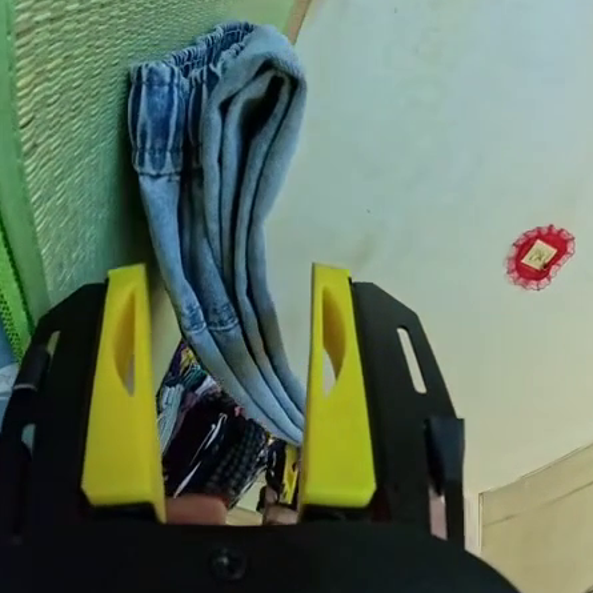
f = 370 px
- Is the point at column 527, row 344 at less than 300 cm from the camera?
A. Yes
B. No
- A
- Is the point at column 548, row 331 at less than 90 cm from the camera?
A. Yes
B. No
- B
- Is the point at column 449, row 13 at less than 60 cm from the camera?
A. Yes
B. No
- B
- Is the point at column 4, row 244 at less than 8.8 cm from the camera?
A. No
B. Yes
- A
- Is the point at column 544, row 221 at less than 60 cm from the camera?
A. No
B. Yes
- A
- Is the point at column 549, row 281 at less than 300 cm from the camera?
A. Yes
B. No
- A
